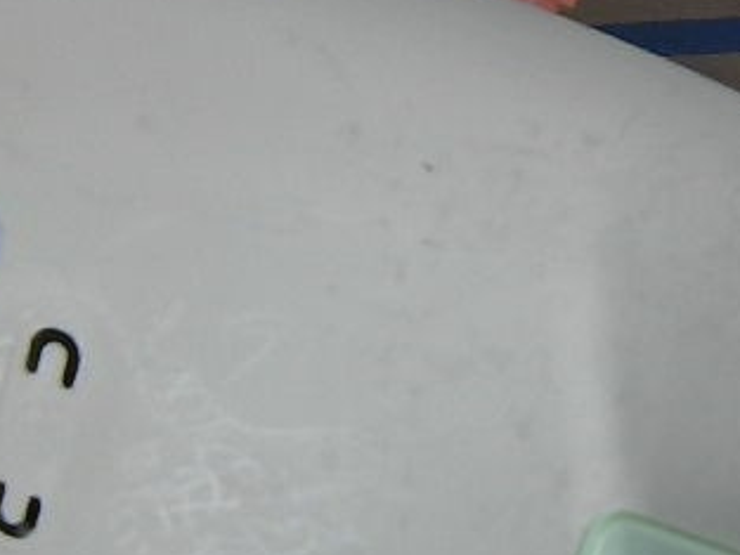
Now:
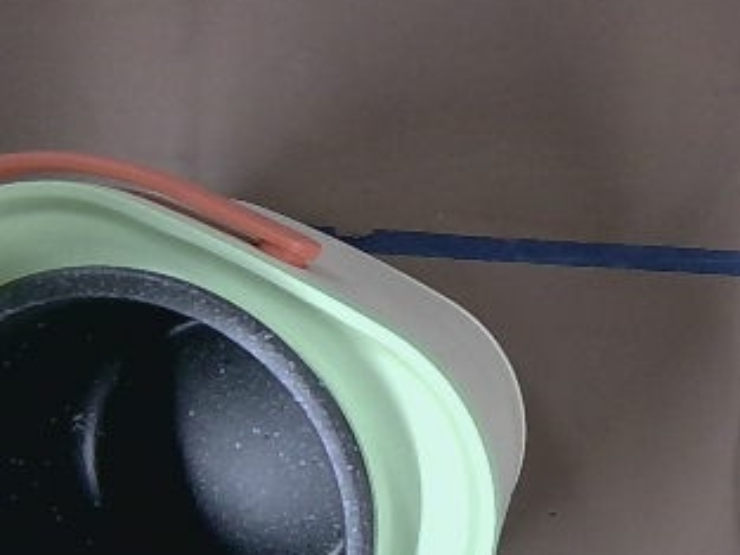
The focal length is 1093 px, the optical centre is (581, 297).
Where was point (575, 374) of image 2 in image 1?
out of view
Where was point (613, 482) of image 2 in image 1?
out of view
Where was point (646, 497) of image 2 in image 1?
out of view
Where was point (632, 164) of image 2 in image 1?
out of view
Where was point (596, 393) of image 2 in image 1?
out of view
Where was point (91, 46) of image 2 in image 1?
out of view
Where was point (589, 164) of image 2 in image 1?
out of view
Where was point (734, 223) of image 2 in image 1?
out of view
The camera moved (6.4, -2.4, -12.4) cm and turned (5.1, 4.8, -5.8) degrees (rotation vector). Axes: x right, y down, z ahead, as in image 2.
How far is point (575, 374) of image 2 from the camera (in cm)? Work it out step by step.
Match in image 1: out of view, so can't triangulate
Estimated depth ≈ 45.3 cm
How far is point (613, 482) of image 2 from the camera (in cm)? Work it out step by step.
Match in image 1: out of view, so can't triangulate
Estimated depth ≈ 45.6 cm
